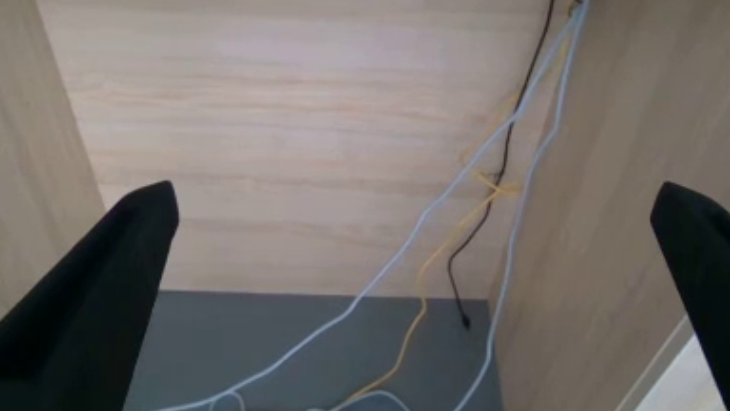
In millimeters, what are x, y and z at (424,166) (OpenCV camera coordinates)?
(101, -62, 1061)

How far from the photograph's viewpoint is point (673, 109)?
0.629 meters

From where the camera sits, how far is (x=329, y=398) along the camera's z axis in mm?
1157

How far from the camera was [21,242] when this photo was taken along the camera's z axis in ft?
2.818

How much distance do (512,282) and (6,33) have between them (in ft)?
2.759

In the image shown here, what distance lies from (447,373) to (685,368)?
2.073 ft

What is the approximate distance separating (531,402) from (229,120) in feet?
2.113

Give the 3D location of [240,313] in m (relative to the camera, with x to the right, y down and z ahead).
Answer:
(-0.241, 0.212, 1.270)

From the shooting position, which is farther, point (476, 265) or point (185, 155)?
point (476, 265)

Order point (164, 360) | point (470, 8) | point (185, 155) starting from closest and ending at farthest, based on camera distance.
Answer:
point (470, 8) → point (185, 155) → point (164, 360)

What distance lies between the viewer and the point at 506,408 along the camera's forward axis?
1.138m

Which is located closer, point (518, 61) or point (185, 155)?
point (518, 61)

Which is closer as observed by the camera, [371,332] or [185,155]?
[185,155]

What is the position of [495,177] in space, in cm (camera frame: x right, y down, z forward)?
(21.7, -4.4, 106.4)

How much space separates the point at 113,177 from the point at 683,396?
905mm

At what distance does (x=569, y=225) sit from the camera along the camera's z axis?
0.875m

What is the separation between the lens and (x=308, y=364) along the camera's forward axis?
120.0cm

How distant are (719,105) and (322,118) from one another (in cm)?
58.0

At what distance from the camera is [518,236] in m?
1.107

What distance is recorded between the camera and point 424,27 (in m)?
0.888

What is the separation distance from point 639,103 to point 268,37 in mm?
491

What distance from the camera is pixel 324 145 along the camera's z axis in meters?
1.038

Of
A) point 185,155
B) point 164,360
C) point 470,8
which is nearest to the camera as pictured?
point 470,8
